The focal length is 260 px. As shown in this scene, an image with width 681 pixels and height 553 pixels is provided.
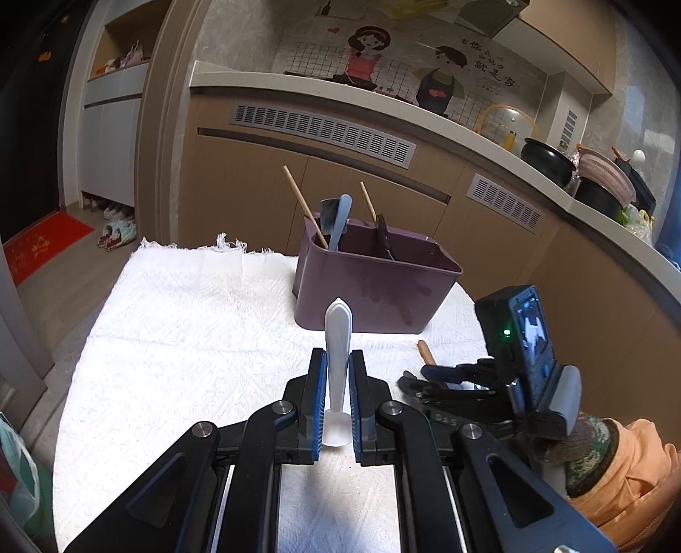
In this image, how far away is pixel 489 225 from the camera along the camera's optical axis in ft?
2.356

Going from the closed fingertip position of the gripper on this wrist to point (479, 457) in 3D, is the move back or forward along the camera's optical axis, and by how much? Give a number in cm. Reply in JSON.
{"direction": "back", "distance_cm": 8.0}

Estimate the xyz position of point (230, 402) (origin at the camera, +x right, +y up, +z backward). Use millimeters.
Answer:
(-94, -97, -197)

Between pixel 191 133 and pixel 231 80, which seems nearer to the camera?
pixel 231 80

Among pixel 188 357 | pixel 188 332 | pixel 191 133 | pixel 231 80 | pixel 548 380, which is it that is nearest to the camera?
pixel 548 380

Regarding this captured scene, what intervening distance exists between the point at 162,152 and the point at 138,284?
0.708m

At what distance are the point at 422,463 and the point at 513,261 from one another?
92.6 centimetres

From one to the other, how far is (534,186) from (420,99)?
0.748 metres

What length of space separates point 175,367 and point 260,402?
0.087 meters

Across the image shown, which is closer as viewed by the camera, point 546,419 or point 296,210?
point 546,419

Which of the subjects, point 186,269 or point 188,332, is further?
point 186,269

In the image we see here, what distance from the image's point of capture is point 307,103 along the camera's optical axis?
2.059 feet

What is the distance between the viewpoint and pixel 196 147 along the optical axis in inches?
29.38

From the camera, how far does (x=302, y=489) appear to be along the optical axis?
0.156 m

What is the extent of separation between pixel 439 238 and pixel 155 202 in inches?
39.40

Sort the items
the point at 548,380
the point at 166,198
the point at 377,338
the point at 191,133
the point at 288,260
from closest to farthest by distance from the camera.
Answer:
the point at 548,380 → the point at 377,338 → the point at 288,260 → the point at 191,133 → the point at 166,198

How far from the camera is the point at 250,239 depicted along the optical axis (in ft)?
3.015

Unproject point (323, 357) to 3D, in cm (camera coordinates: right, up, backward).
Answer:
(-0.7, -3.1, -11.6)

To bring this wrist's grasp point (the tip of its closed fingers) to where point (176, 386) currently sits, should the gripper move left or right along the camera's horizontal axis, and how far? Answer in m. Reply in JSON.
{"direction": "left", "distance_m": 0.143}

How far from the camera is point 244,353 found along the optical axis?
0.798 feet

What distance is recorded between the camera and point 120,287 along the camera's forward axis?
0.803 feet

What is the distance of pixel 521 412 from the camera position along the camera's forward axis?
132mm

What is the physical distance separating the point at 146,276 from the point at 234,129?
0.672m

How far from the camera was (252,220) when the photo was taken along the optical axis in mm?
874

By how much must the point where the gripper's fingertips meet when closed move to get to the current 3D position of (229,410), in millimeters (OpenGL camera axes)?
(-92, -68, -60)

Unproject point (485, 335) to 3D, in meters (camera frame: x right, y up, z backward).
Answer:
(0.102, -0.032, -0.161)

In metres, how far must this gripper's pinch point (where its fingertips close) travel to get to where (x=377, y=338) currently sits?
0.195
